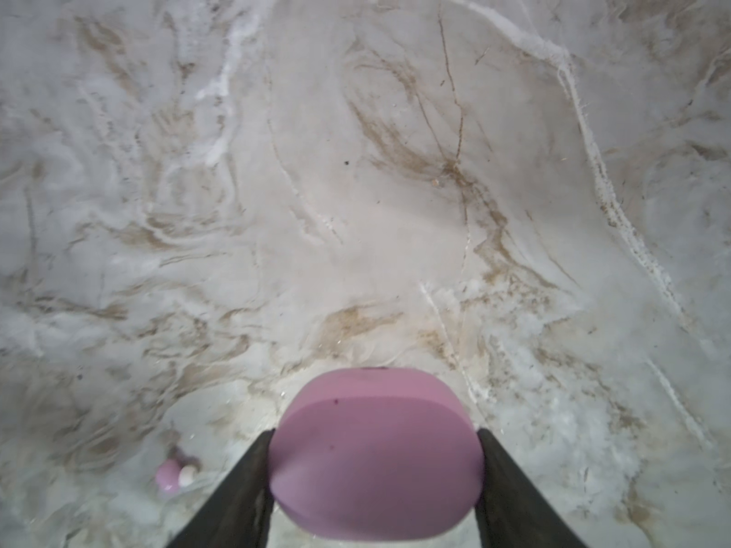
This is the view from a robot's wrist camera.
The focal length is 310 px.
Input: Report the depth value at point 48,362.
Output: 25.3cm
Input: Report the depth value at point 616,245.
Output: 20.2cm
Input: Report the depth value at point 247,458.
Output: 8.1cm
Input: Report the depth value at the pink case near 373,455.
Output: 8.0cm
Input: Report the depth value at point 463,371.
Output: 21.6cm
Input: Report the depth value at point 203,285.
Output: 23.6cm
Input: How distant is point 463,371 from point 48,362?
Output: 32.3cm
